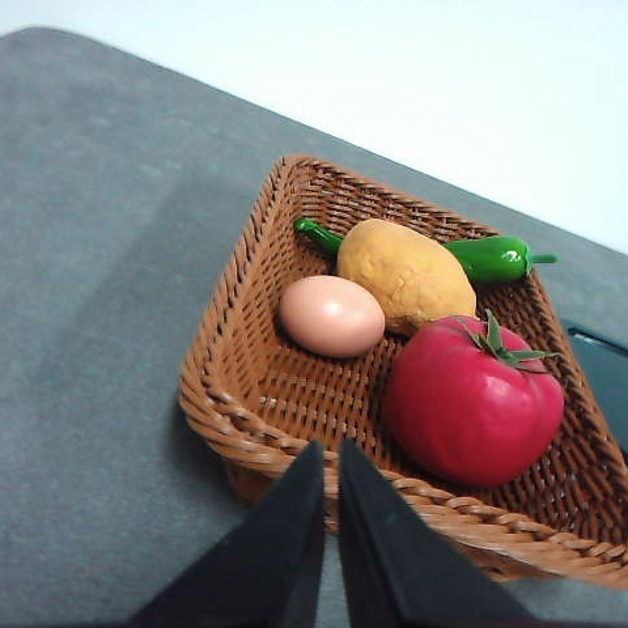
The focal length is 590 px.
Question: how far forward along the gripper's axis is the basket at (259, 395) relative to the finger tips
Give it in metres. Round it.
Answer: Around 0.15 metres to go.

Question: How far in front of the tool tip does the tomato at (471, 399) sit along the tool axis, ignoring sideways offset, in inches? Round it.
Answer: Roughly 5 inches ahead of the tips.

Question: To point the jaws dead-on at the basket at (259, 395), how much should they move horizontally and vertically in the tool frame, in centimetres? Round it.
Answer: It's 4 centimetres to the left and 7 centimetres down in the gripper's frame.

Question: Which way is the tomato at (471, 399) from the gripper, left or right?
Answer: Hmm, right.

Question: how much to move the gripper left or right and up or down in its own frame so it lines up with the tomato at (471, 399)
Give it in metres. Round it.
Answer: The sideways and vertical offset from the gripper's axis to the tomato at (471, 399) is 0.06 metres to the right and 0.05 metres down.

